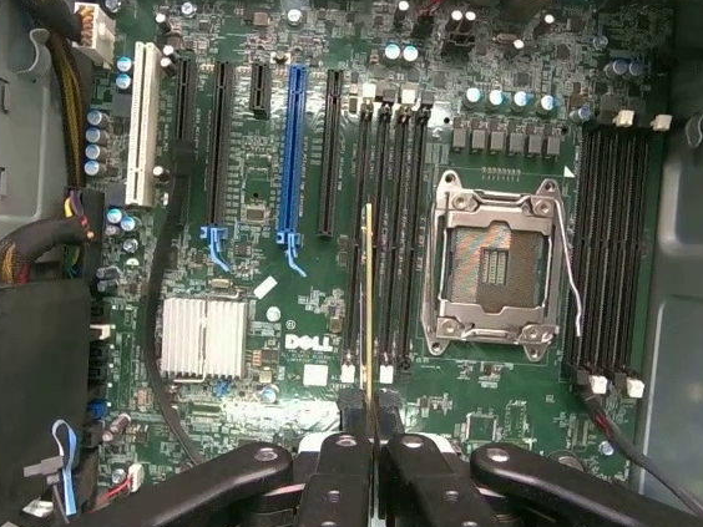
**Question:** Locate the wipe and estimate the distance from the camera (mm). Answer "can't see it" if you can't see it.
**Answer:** can't see it

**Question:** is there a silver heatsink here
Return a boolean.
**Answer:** True

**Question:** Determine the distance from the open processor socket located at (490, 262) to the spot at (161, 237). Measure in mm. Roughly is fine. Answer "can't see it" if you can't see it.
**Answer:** About 180 mm.

